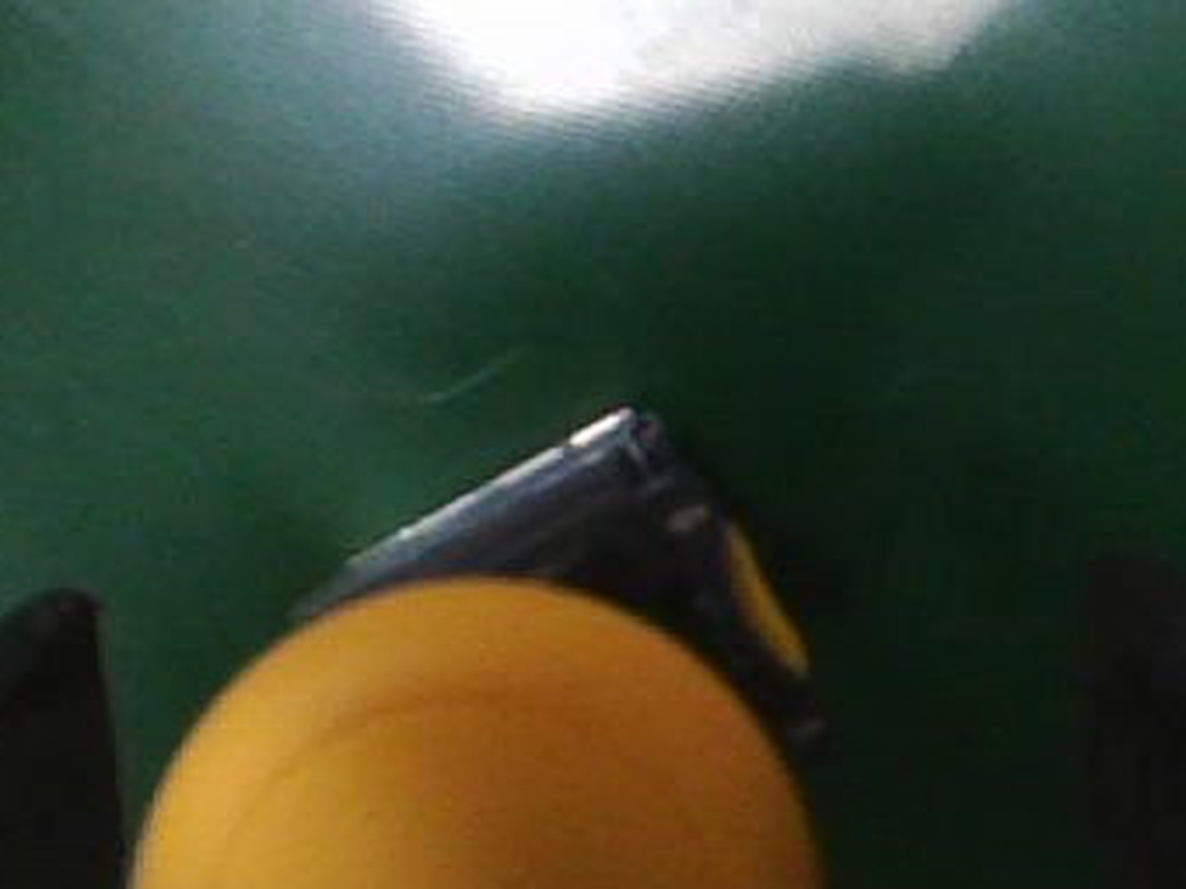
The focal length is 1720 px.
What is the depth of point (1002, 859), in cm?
16.4
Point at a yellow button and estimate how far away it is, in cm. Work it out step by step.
Position in the image: (477, 859)
Edge pixels: (145, 850), (809, 850)
Span in pixels = 809 - 145 = 664 px
Real span ≈ 3.8 cm
Depth = focal length * real span / span in pixels = 1720 * 3.8 / 664 = 9.8 cm
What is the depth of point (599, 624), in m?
0.104
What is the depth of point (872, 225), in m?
0.163
